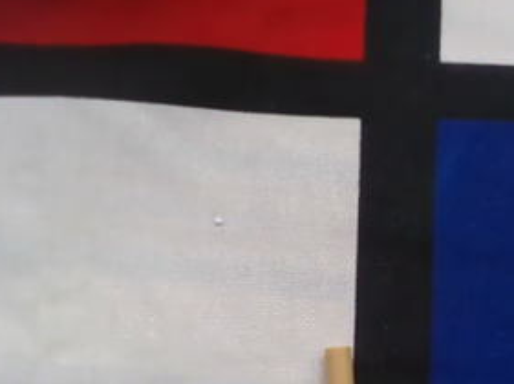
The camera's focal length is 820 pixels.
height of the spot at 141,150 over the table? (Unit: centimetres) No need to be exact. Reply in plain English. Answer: Measured up from the table, the spot at 141,150 is at 0 centimetres.
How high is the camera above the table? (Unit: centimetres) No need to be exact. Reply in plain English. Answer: The camera is 27 centimetres above the table.
